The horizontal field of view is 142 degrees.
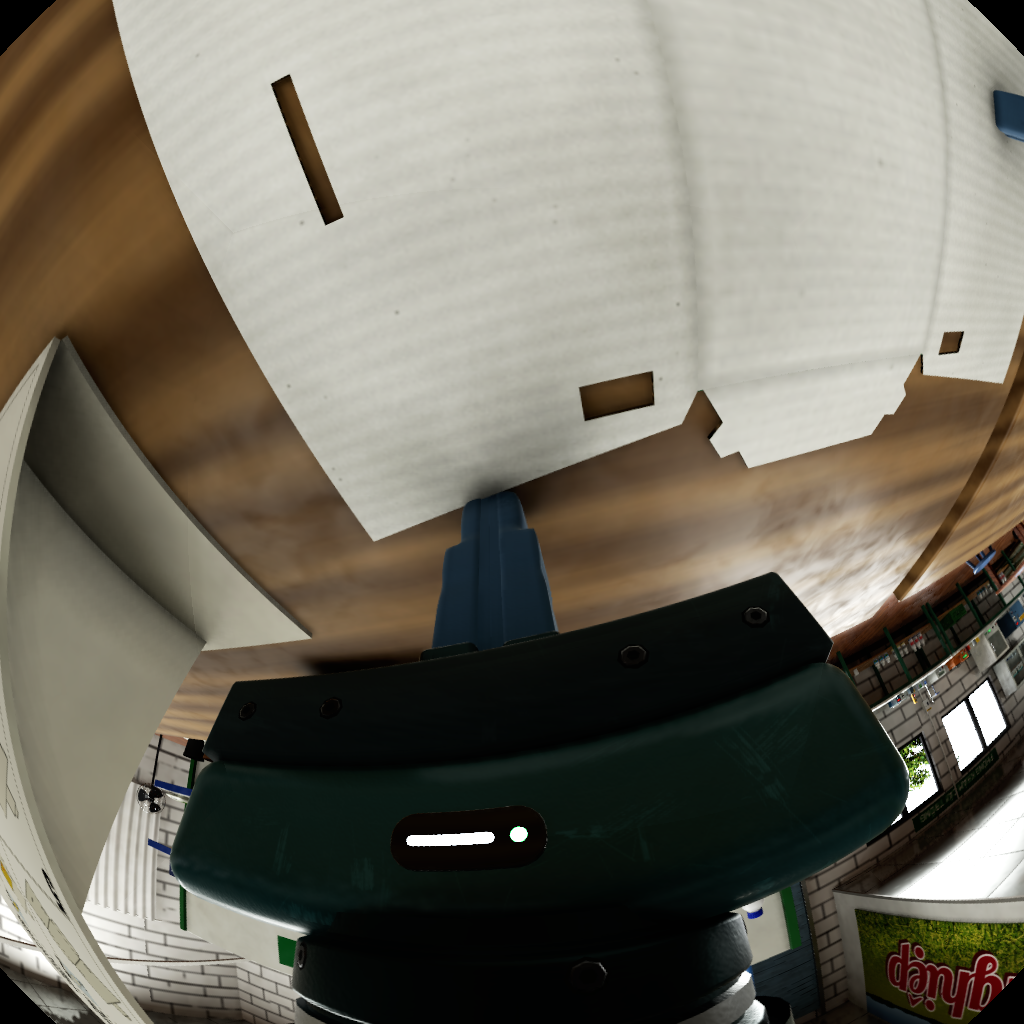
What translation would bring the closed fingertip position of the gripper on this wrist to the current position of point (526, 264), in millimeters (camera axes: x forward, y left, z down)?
(-61, -9, -65)

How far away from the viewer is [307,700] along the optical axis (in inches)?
2.46

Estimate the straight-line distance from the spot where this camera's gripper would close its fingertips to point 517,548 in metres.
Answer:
0.04

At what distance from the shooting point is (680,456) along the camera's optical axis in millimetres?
145

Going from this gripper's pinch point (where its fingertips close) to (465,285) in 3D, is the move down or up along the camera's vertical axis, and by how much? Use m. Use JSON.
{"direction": "up", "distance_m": 0.060}

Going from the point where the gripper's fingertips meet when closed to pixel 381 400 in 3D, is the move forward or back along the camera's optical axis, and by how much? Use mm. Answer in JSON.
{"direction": "back", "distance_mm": 38}

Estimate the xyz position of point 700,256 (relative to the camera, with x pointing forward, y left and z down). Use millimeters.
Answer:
(91, -52, -71)

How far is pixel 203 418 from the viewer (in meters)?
0.11

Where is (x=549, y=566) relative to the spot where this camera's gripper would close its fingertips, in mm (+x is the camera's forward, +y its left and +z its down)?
(29, -22, 22)

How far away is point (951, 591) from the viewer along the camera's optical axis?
11.690 ft

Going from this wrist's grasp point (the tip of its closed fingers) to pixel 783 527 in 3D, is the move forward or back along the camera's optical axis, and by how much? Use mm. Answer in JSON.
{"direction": "forward", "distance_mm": 33}

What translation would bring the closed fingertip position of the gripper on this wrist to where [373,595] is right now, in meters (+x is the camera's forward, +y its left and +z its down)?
(0.032, 0.059, 0.037)

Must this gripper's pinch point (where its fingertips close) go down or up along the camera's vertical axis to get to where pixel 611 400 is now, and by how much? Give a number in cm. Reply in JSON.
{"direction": "up", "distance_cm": 3.8}

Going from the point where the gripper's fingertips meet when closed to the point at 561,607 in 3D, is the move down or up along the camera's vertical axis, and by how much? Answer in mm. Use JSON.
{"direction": "down", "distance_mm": 47}

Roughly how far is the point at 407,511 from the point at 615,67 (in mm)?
152

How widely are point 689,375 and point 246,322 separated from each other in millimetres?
133

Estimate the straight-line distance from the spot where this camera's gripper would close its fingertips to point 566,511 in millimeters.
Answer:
28

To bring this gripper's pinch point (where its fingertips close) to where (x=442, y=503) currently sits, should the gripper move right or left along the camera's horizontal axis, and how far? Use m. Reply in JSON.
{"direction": "left", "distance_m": 0.019}

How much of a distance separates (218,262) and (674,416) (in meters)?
0.15

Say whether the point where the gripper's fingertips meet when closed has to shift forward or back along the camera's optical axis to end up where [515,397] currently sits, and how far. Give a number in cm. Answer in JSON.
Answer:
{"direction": "back", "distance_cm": 3.3}
